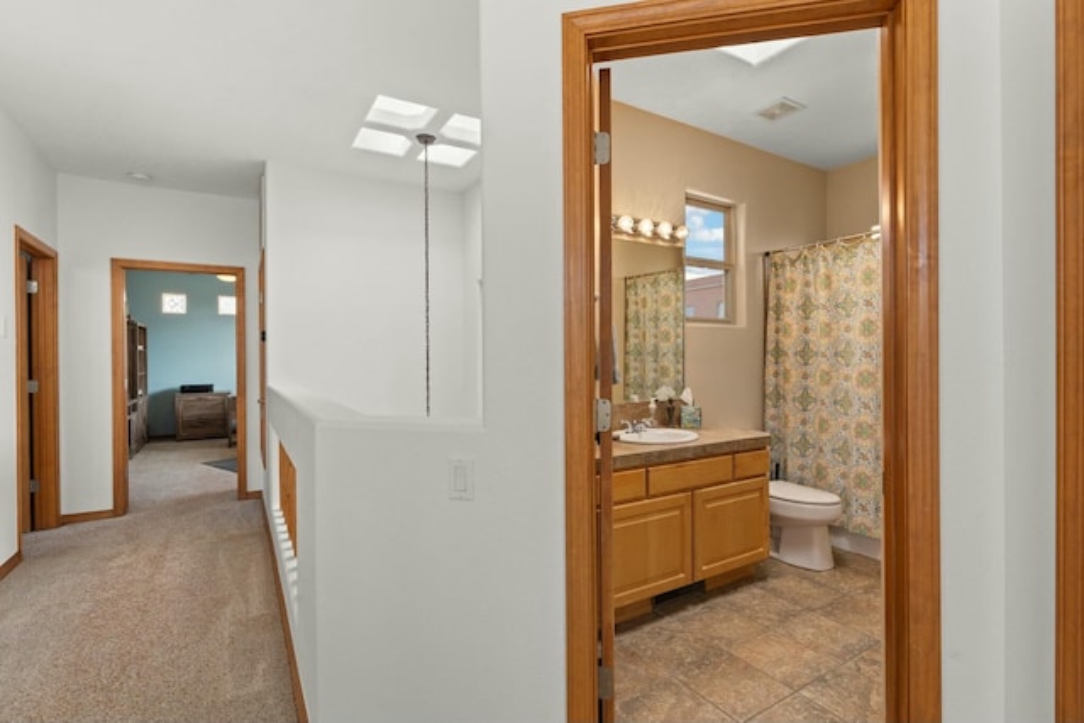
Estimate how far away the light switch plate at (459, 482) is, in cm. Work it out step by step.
Opposite edges: (461, 458), (461, 500)
Actual size ~ 11.1 cm
Apparent size = 500 - 458 = 42 px
Focal length ~ 540 px
Distance from the camera = focal length * actual size / apparent size = 540 * 11.1 / 42 = 142.7 cm
